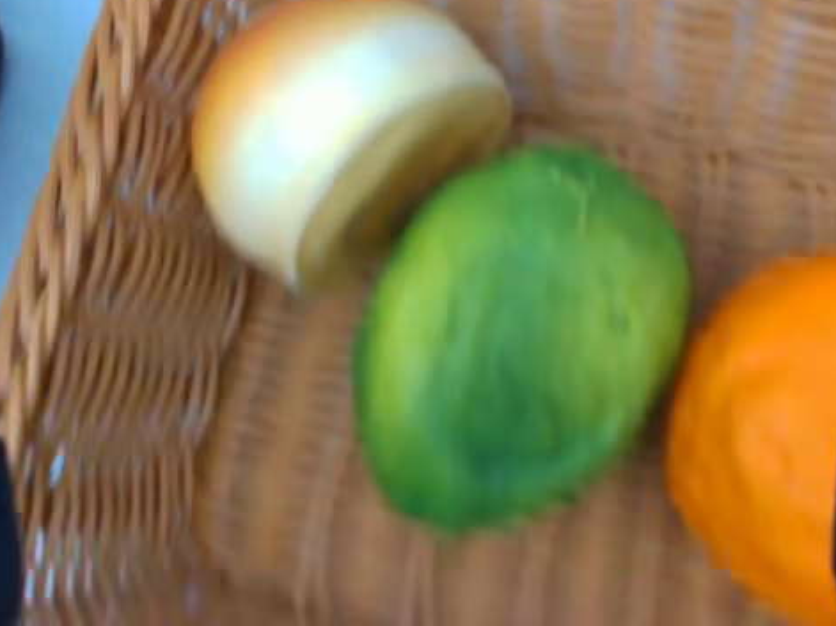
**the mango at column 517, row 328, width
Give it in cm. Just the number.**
6.1

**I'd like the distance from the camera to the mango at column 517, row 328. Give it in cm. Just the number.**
20.8

